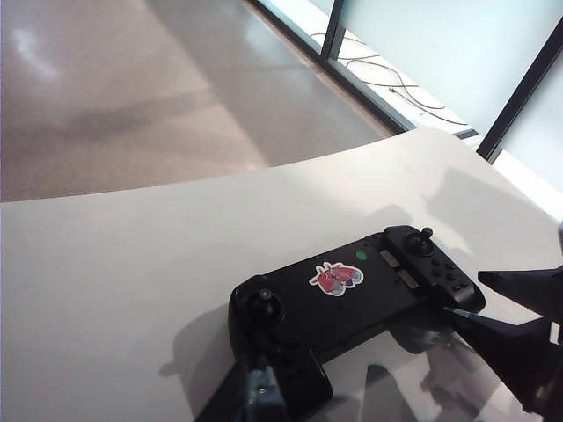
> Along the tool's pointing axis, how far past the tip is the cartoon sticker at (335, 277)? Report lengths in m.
0.217 m ahead.
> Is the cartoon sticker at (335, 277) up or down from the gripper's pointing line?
It's down in the gripper's frame.
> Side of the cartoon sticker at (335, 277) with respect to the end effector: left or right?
Should be right.
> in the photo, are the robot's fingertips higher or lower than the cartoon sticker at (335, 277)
The robot's fingertips are lower in the photo.
